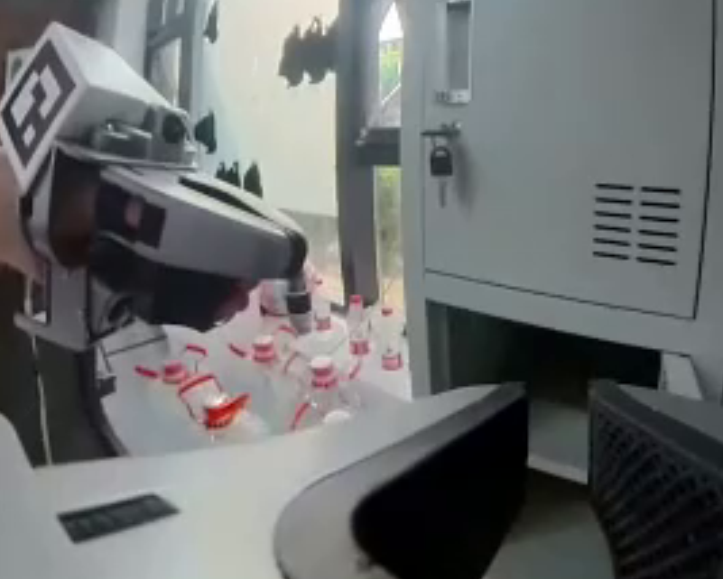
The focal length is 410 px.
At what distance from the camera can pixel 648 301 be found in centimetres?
25.8

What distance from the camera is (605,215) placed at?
0.264 metres

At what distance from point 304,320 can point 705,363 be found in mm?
1503

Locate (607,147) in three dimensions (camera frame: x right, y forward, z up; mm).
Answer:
(172, 245, 100)

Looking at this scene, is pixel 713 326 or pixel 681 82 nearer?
pixel 681 82

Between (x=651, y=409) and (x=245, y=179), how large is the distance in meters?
2.442

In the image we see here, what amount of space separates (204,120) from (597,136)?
9.099 feet

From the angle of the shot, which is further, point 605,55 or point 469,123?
point 469,123

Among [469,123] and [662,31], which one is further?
[469,123]

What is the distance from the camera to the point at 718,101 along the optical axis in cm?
17.3

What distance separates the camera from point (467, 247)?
37.5 centimetres

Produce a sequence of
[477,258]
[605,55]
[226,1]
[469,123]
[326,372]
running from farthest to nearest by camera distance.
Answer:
[226,1], [326,372], [477,258], [469,123], [605,55]

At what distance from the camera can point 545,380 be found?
0.561 m

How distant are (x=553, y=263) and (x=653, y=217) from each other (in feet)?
0.310

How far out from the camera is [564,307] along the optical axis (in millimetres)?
316

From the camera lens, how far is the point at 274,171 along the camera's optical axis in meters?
2.079

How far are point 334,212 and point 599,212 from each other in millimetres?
1586

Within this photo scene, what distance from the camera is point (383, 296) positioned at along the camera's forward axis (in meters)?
1.737

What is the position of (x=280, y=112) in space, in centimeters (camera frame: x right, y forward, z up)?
(-42.3, 192.9, 79.8)

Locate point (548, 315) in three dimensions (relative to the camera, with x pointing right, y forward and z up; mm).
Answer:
(154, 331, -27)

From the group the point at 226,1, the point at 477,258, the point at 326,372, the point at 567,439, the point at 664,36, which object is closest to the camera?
the point at 664,36

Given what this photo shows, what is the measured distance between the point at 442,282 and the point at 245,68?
7.097 ft

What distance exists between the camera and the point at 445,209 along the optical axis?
381 millimetres
